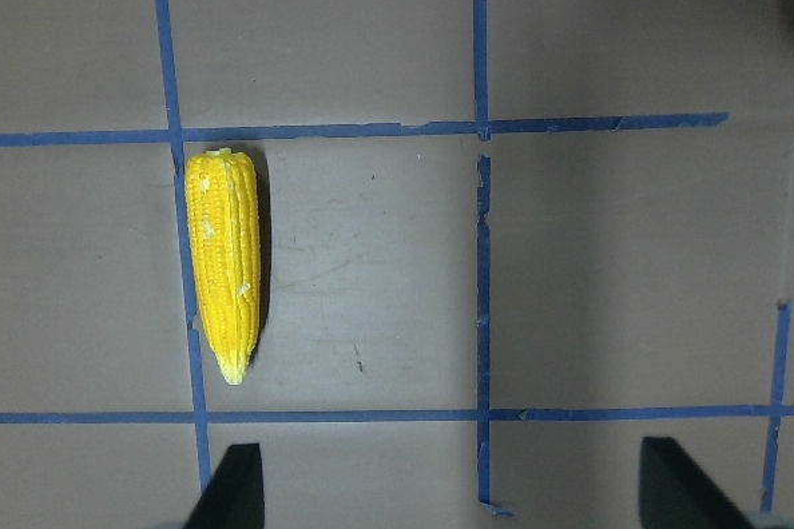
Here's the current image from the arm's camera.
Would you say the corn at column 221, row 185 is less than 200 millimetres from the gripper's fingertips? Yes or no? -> no
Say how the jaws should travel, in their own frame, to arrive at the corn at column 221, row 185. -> 141 millimetres to the left / 60 millimetres up / 292 millimetres forward
